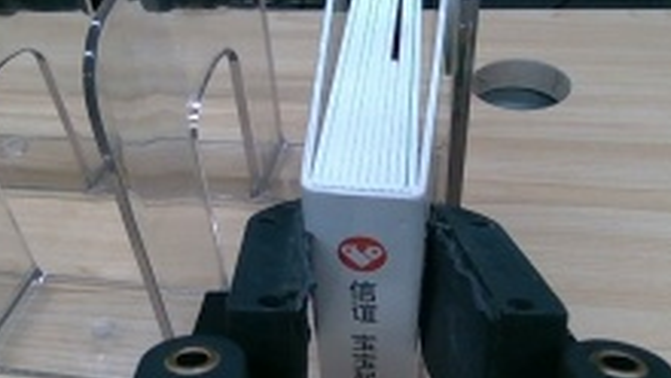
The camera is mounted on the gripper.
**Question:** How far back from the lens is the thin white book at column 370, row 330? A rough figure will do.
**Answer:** 10 cm.

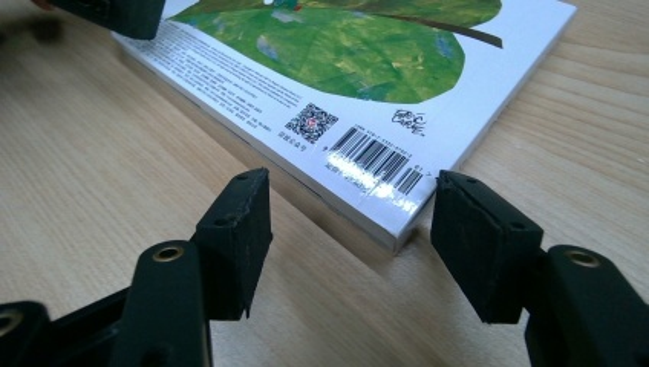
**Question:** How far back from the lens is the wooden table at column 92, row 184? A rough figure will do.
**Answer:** 14 cm.

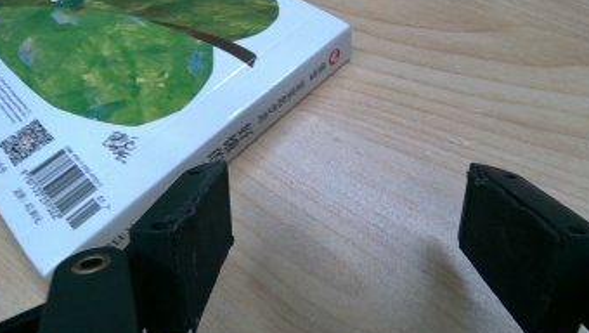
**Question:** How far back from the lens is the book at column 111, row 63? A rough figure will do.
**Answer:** 15 cm.

